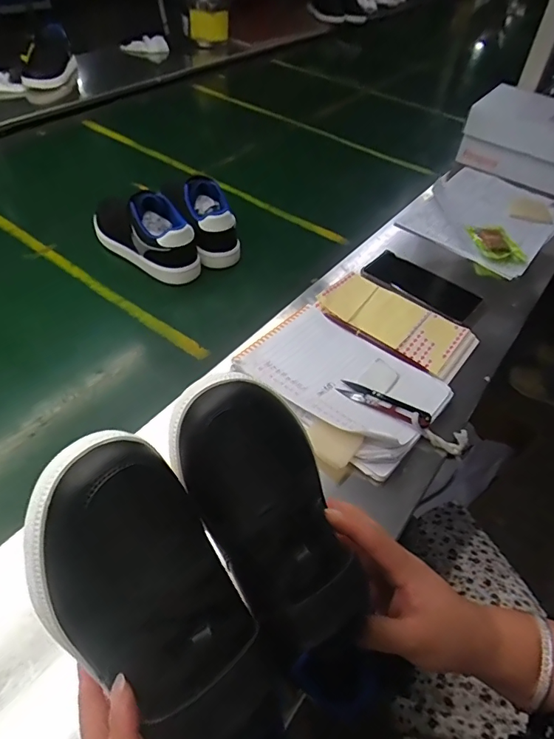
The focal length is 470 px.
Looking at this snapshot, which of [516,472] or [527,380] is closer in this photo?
[516,472]

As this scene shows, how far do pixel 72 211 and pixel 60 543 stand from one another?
1.101 metres

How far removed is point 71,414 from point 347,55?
1.449 m

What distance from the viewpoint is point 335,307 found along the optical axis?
59.9 cm

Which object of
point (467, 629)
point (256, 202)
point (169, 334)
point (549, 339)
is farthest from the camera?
point (549, 339)

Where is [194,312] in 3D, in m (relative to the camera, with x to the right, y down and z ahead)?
(-0.125, -0.086, 0.711)

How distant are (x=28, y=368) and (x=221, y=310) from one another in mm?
270

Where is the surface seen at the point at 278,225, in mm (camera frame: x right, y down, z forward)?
(2, -248, 803)

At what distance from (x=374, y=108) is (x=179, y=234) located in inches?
27.20

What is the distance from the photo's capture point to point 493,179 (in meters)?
0.898

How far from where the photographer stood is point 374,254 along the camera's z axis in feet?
2.338

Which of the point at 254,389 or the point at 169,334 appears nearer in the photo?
the point at 254,389

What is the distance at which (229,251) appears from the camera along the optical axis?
27.95 inches

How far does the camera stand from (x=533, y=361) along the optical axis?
1.494 metres

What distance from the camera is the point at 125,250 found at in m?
0.691

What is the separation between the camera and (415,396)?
0.517 metres

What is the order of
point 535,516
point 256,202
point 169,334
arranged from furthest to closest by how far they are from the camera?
point 535,516, point 256,202, point 169,334

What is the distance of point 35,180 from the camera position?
1.088 m

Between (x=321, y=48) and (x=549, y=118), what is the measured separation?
0.890 metres

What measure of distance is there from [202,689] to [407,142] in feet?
3.589

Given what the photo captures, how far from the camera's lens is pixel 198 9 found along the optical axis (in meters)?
1.247

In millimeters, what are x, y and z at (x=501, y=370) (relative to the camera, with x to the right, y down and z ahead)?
(727, 4, 1510)

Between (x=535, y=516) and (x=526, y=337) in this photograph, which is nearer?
(x=535, y=516)
